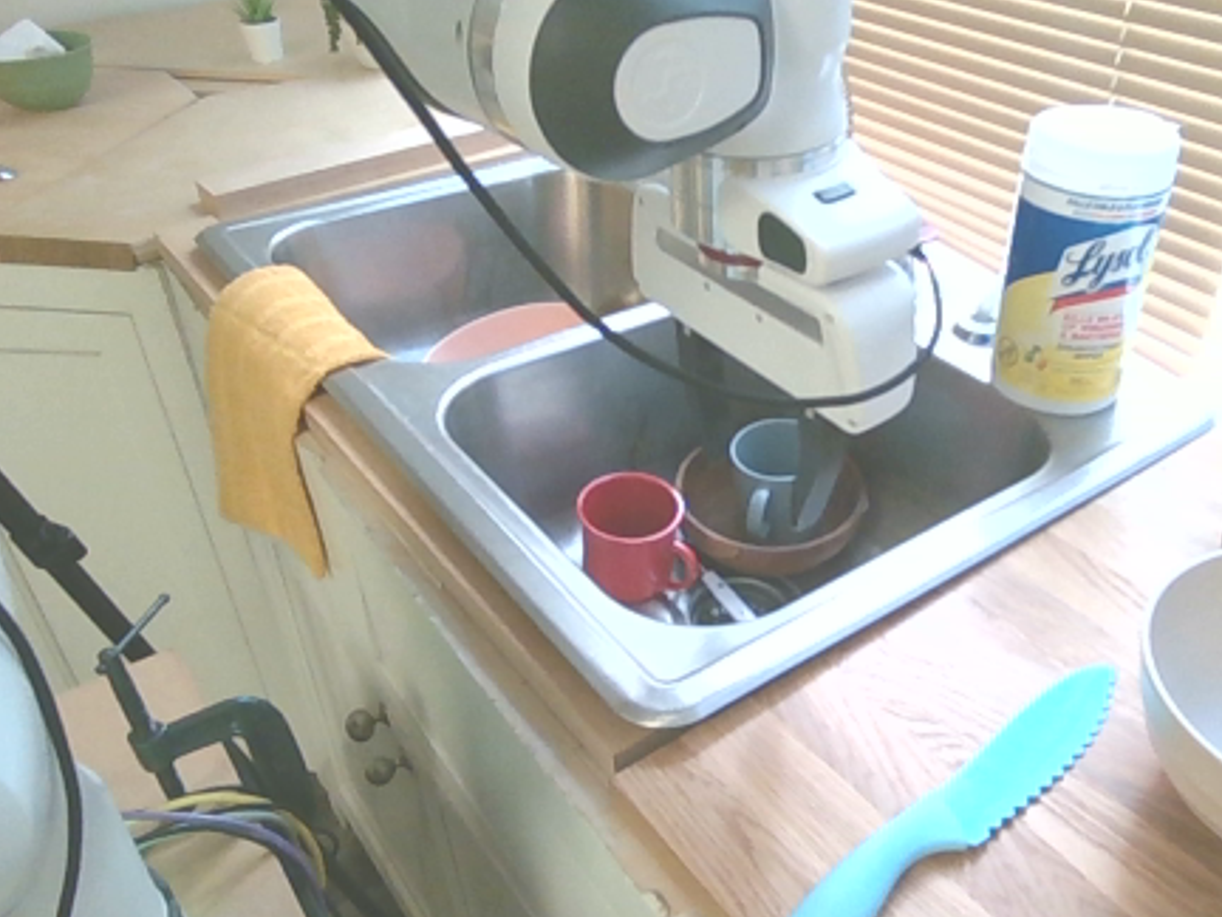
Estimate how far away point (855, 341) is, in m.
0.505
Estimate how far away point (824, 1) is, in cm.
46.9
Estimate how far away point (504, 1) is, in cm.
42.1
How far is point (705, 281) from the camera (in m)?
0.594
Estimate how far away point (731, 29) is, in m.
0.428
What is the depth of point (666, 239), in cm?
61.6
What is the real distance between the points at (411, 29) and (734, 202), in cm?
15.5
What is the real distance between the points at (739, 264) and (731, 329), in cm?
5.2
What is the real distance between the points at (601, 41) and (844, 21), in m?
0.131
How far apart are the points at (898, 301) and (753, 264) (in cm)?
7.6
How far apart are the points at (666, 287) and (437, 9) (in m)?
0.211
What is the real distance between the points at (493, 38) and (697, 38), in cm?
7.8
